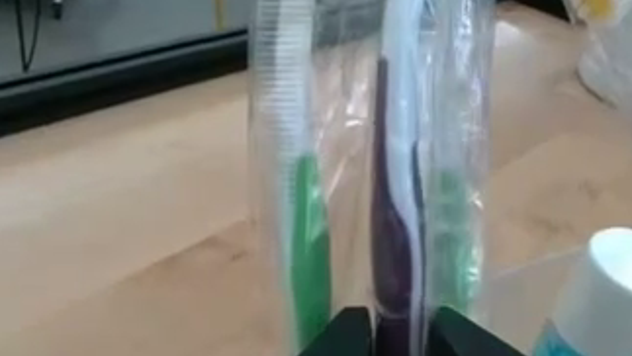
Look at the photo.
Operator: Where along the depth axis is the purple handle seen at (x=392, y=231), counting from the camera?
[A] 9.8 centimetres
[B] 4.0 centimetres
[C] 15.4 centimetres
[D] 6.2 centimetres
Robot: A
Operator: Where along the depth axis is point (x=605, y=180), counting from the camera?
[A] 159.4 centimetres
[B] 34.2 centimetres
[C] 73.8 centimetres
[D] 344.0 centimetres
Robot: B
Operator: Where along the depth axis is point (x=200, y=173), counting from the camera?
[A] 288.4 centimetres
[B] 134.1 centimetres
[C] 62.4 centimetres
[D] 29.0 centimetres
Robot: D
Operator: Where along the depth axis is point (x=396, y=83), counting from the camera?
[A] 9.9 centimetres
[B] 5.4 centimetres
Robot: A
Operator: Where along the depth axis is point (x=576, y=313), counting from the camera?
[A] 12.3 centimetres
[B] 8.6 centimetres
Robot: A
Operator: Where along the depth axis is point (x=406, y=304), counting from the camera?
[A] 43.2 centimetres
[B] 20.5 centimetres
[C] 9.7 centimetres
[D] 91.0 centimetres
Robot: C
